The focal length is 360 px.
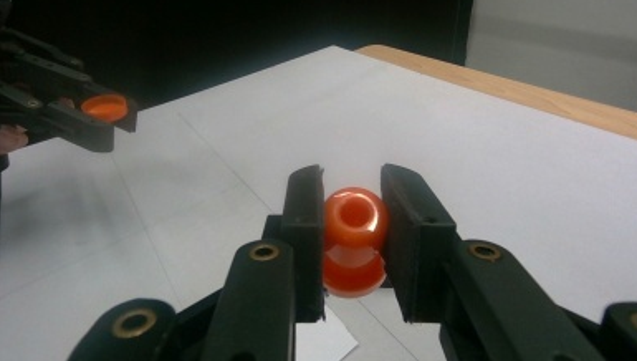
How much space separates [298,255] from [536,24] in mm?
1740

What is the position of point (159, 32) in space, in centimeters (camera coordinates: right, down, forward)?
(-26.2, -24.5, 58.9)

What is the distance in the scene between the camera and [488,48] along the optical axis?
5.275 ft

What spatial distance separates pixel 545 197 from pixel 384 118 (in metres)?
0.182

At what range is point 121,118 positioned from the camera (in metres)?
0.245

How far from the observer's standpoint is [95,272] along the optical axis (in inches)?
10.60

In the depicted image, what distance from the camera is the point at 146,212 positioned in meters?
0.317

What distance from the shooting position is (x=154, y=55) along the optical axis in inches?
23.44

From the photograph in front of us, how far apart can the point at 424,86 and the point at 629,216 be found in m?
0.266

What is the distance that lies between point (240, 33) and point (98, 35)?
247 millimetres

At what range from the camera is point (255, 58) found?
2.409 ft

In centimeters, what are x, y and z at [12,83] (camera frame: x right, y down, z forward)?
(-21.8, -6.9, 25.4)

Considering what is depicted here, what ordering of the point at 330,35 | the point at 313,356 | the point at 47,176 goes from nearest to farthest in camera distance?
the point at 313,356, the point at 47,176, the point at 330,35

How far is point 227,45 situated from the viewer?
26.85 inches

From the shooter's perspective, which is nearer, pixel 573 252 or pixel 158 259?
pixel 573 252

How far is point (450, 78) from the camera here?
51.0cm

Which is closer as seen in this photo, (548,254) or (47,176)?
(548,254)

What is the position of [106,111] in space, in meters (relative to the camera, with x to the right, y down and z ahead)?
(-0.141, -0.046, 0.239)

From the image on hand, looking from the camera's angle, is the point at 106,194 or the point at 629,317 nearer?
the point at 629,317

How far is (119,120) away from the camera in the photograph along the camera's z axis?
24.5 centimetres

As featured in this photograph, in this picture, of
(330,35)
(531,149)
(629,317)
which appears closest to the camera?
(629,317)

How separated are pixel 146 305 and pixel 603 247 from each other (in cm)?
27.9

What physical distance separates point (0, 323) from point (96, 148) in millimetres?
135
